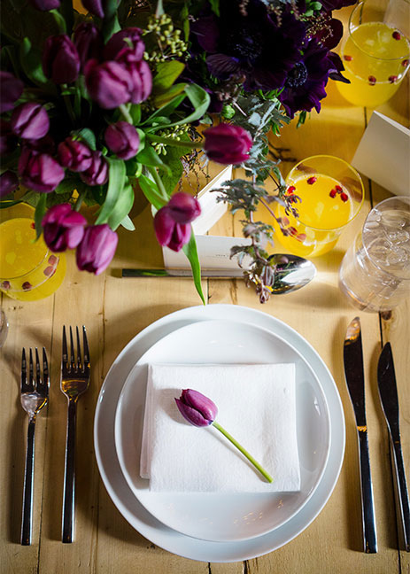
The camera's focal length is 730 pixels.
So how far away from us is the white folded napkin in this picture, in mm? Digits only.
Answer:
726
the stacked white plate near <218, 510> vs pixel <324, 269>, which is further away
Answer:
pixel <324, 269>
What is the distance between the camera and the knife near <361, 429>, in mm? Digits only.
Answer:
766
